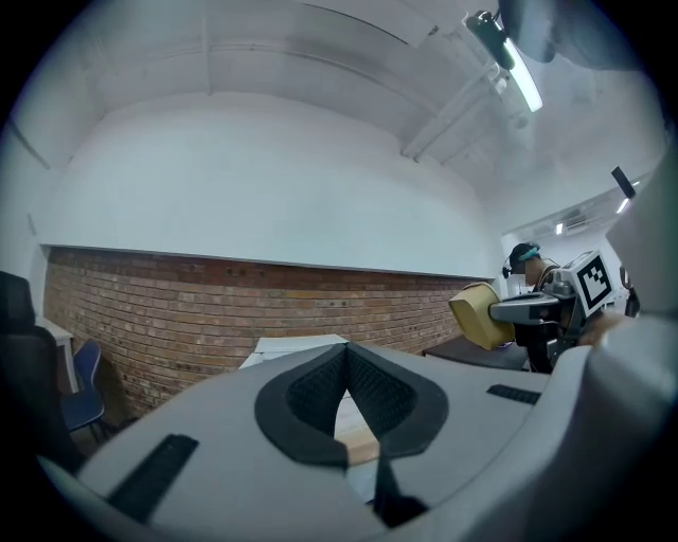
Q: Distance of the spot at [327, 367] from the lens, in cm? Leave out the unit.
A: 8.6
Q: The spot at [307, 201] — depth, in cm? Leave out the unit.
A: 97.6
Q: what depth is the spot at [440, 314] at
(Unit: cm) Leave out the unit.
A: 144.0
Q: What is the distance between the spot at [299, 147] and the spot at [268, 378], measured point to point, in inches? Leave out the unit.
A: 55.4
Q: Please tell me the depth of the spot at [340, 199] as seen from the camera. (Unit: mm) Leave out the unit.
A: 1076
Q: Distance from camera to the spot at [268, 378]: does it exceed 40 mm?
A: Yes.
